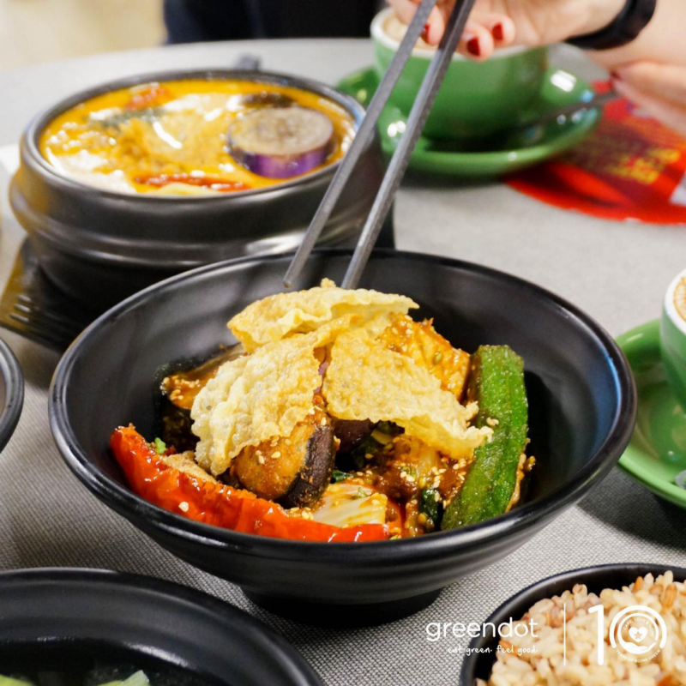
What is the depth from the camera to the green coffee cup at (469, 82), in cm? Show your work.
Edge pixels: (371, 36), (544, 79)
Physical span across the view ≈ 9.0 cm
Span in pixels = √((544 - 371)² + (79 - 36)²) = 178 px
Focal length ≈ 1960 px
Distance from the camera = focal length × physical span / span in pixels = 1960 × 9.0 / 178 = 99.1 cm
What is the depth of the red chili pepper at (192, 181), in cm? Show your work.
Edge pixels: (135, 177), (247, 185)
Physical span across the view ≈ 4.9 cm
Span in pixels = √((247 - 135)² + (185 - 177)²) = 112 px
Distance from the camera = focal length × physical span / span in pixels = 1960 × 4.9 / 112 = 85.8 cm
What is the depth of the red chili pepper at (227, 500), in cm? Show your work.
Edge pixels: (112, 431), (387, 538)
Physical span across the view ≈ 10.2 cm
Span in pixels = √((387 - 112)² + (538 - 431)²) = 295 px
Distance from the camera = focal length × physical span / span in pixels = 1960 × 10.2 / 295 = 67.8 cm
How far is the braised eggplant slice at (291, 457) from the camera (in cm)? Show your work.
Edge pixels: (231, 476), (330, 419)
Physical span across the view ≈ 4.0 cm
Span in pixels = √((330 - 231)² + (476 - 419)²) = 114 px
Distance from the camera = focal length × physical span / span in pixels = 1960 × 4.0 / 114 = 68.8 cm
